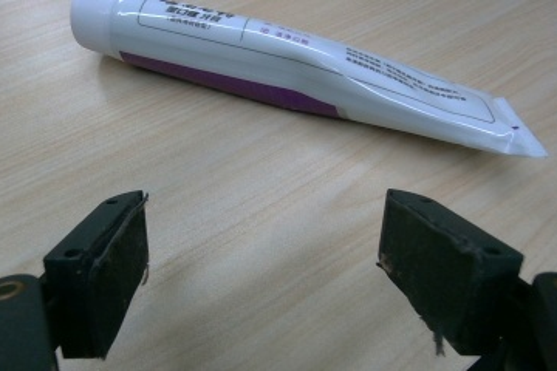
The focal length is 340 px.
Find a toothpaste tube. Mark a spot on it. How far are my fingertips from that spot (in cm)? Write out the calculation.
Where the fingertips would meet: pixel (266, 208), depth: about 11.4 cm
Toothpaste tube: pixel (234, 53), depth: about 14.1 cm
Forward = object depth - fingertip depth = 14.1 - 11.4 = 2.7 cm
Right of the fingertips: about -1.1 cm
Down from the fingertips: about -6.3 cm
Total distance = sqrt(forward^2 + right^2 + down^2) = sqrt(2.7^2 + (-1.1)^2 + (-6.3)^2) = 6.9 cm
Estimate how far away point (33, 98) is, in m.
0.155
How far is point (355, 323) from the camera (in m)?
0.115
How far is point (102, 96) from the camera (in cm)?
15.7
